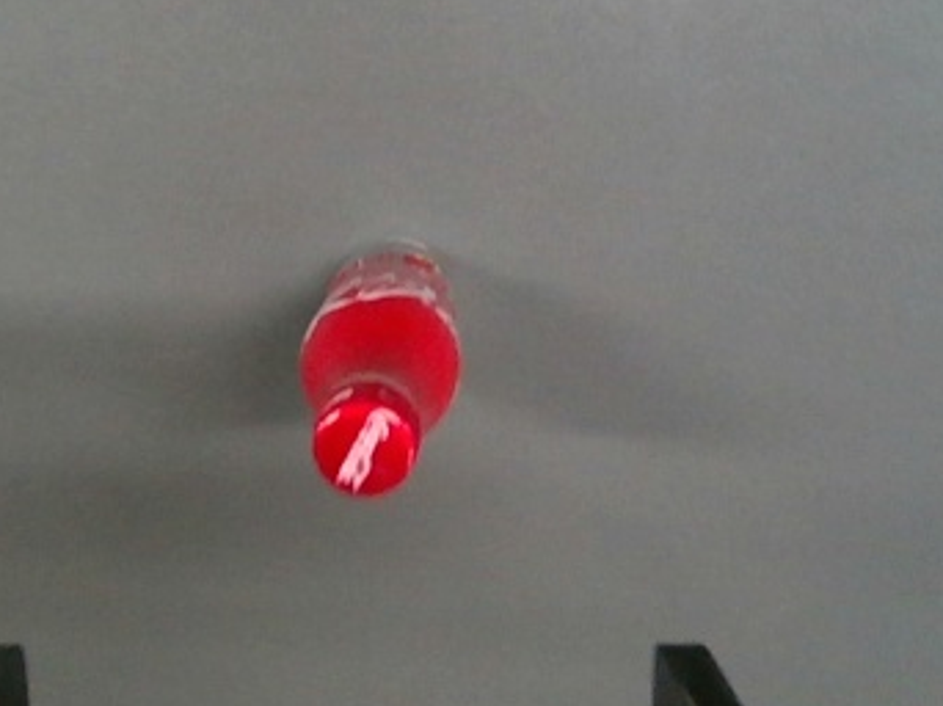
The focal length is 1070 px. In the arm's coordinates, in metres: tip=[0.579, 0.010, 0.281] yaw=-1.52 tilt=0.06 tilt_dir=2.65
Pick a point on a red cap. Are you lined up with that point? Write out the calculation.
Red cap: pixel (368, 428)
Spot straight below the gripper: (372, 430)
Error right in the picture ≈ -0.001 m
Error up in the picture ≈ 0.001 m
Picture right, in the arm's axes = (cos(yaw), sin(yaw)) = (cos(-1.52), sin(-1.52)) = (0.051, -0.999)
Picture up, in the arm's axes = (-sin(yaw), cos(yaw)) = (0.999, 0.051)
Move = error right × picture right + error up × picture up = -0.001 × (0.051, -0.999) + 0.001 × (0.999, 0.051) = (0.001, 0.001) m
Target = tip + move = (0.579, 0.010) + (0.001, 0.001) = (0.580, 0.011) m
Length of the move = √(0.001² + 0.001²) = 0.001 m
Lined up (within 0.02 m)? 0.001 < 0.02, so yes
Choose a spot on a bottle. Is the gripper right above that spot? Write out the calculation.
Bottle: pixel (379, 359)
Spot straight below the gripper: (372, 430)
Error right in the picture ≈ 0.001 m
Error up in the picture ≈ 0.011 m
Picture right, in the arm's axes = (cos(yaw), sin(yaw)) = (cos(-1.52), sin(-1.52)) = (0.051, -0.999)
Picture up, in the arm's axes = (-sin(yaw), cos(yaw)) = (0.999, 0.051)
Move = error right × picture right + error up × picture up = 0.001 × (0.051, -0.999) + 0.011 × (0.999, 0.051) = (0.011, 0.000) m
Target = tip + move = (0.579, 0.010) + (0.011, 0.000) = (0.590, 0.010) m
Length of the move = √(0.011² + 0.000²) = 0.011 m
Lined up (within 0.02 m)? 0.011 < 0.02, so yes
